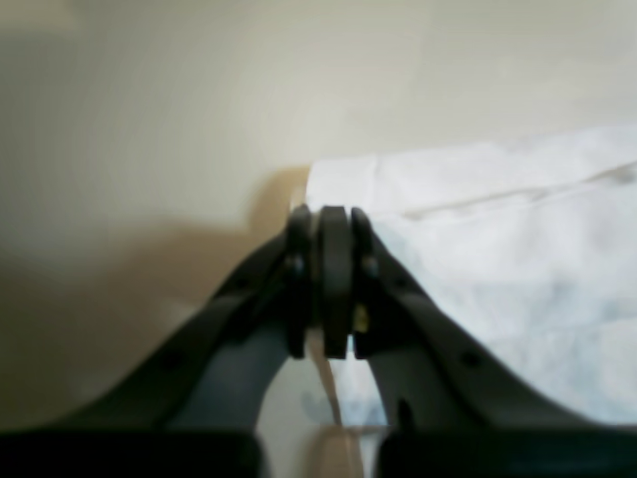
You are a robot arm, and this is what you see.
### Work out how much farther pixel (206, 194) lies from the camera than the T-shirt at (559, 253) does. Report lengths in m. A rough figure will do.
The gap is 0.05 m.

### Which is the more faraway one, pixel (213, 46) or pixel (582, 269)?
That would be pixel (213, 46).

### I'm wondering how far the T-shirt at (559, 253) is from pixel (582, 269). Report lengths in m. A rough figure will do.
Approximately 0.01 m.

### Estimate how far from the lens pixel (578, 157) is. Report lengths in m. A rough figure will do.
0.16 m.

